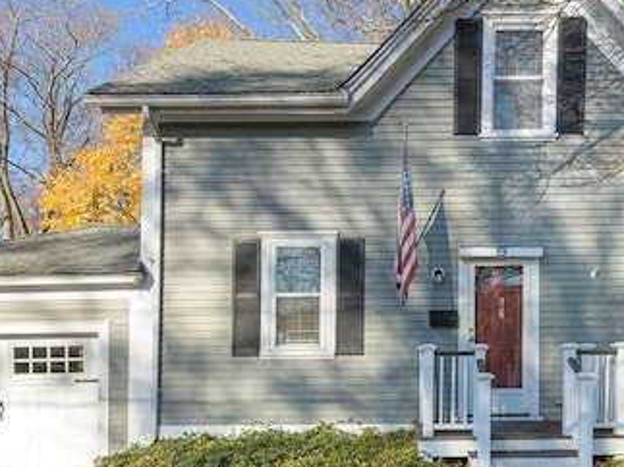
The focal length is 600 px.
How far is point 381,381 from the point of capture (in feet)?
24.5

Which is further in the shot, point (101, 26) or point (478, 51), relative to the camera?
point (101, 26)

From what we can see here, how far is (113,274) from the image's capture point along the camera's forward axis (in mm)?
7910

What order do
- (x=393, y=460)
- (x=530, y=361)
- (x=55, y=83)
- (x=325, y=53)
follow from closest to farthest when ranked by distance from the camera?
(x=393, y=460)
(x=530, y=361)
(x=325, y=53)
(x=55, y=83)

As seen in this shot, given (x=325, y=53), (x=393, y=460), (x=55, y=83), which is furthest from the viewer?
(x=55, y=83)

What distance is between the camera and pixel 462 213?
7.56 metres

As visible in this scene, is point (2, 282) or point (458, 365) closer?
point (458, 365)

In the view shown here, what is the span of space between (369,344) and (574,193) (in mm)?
3240

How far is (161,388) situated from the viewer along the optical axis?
7.84 meters

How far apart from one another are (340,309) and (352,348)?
0.51 m

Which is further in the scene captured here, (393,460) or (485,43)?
(485,43)

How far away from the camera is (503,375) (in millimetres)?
7348

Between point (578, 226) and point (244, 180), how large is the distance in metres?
4.31

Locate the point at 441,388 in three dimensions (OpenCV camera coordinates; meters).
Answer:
(1.48, 1.78, 6.66)

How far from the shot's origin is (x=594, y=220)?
734cm

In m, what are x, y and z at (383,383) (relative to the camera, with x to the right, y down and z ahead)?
(0.91, 1.89, 7.46)

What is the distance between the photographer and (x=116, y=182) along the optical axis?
59.8 feet

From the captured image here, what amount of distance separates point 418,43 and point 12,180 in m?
24.8

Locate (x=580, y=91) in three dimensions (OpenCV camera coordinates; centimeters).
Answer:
(341, -180, 742)

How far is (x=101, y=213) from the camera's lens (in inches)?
726

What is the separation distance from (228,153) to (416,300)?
303 centimetres

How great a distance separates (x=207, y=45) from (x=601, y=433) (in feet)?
26.7

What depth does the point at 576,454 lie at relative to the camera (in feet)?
19.9
